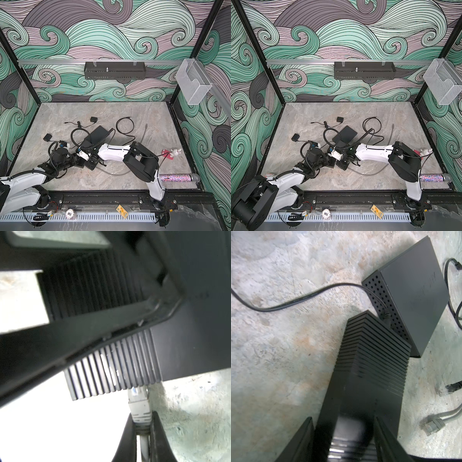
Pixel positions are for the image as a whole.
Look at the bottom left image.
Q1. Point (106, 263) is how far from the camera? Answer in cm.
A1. 6.9 centimetres.

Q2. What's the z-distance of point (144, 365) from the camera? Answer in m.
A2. 0.068 metres.

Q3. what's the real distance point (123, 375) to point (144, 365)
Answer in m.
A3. 0.013 metres.

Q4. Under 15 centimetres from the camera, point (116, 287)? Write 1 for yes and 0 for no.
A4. 1

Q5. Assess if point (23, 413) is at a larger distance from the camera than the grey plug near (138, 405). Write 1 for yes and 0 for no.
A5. 1

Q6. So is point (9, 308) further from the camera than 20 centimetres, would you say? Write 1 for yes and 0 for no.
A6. 0

